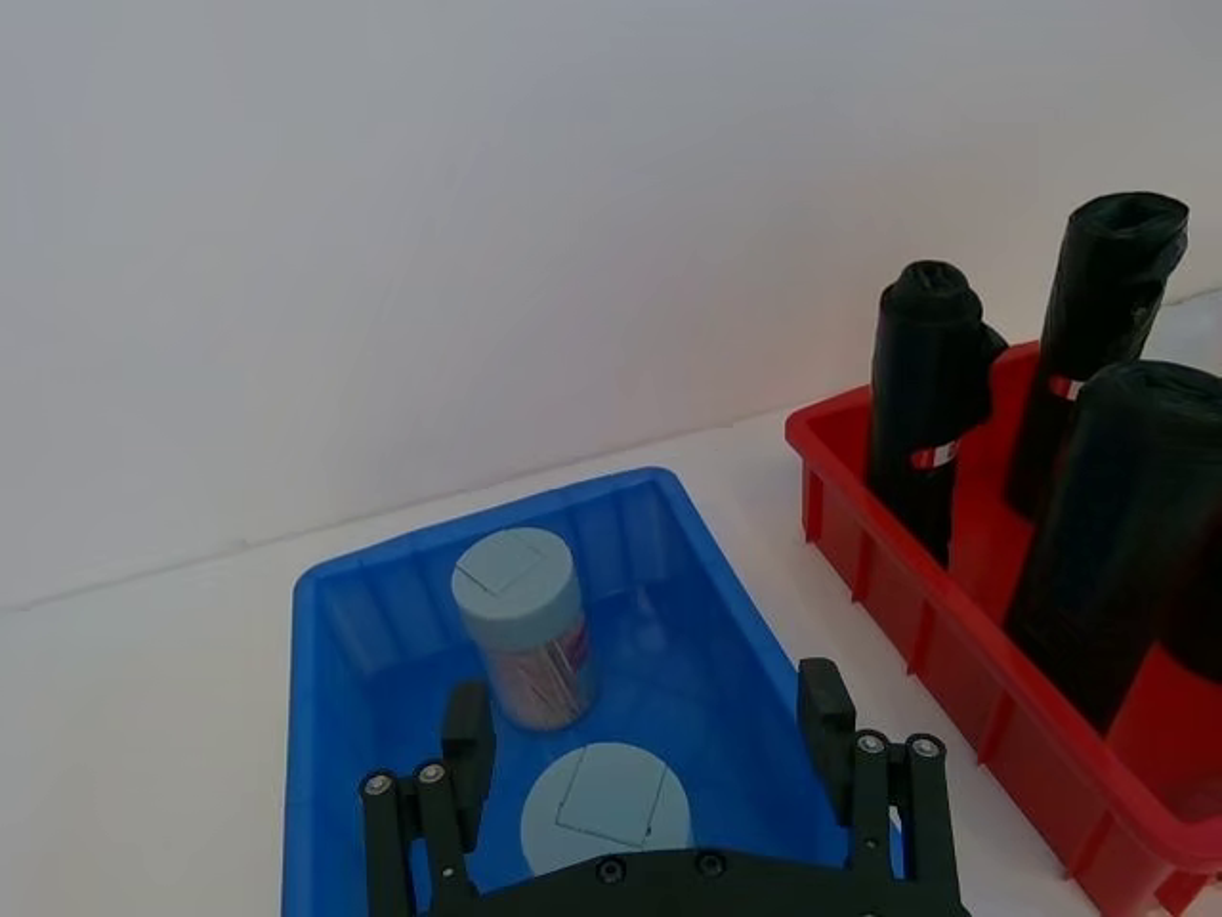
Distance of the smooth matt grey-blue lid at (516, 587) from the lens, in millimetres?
Roughly 289 millimetres from the viewpoint.
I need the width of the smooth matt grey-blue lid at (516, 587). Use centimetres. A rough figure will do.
5 centimetres wide.
